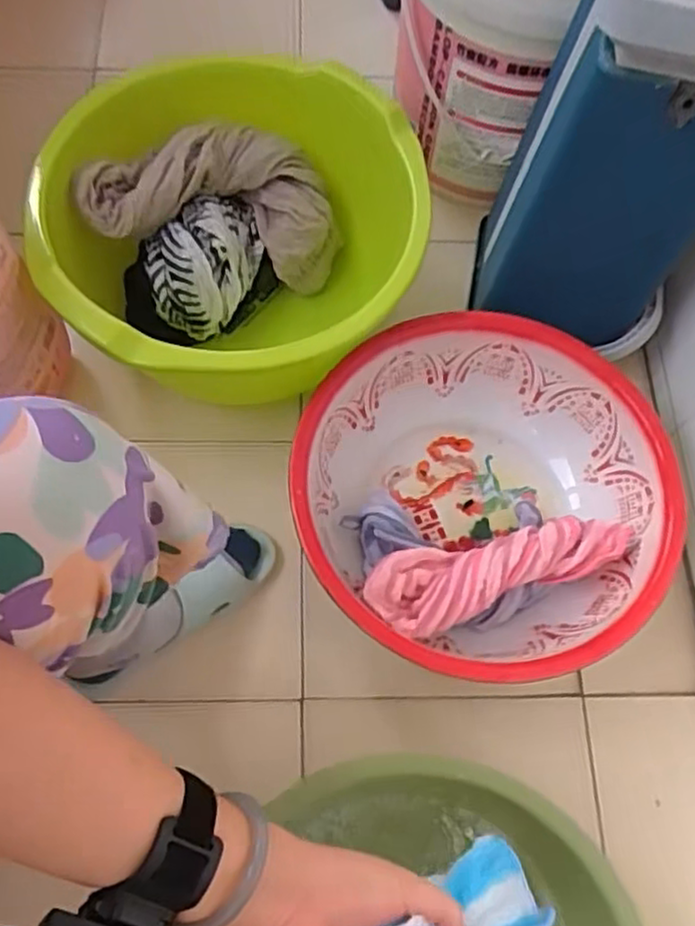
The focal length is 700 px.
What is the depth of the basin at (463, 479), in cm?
73.2
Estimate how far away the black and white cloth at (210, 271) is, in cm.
81.9
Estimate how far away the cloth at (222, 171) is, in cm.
79.3
